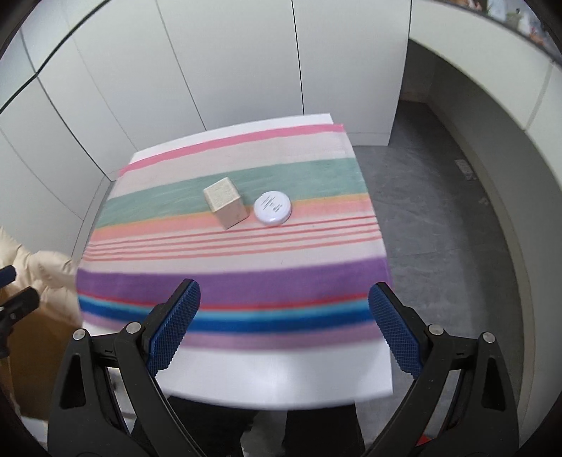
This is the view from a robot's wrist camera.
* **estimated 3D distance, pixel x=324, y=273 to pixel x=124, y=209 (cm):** 43.4
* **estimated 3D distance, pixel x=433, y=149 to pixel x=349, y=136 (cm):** 52.5
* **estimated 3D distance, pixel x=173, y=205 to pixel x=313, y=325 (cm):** 31.8
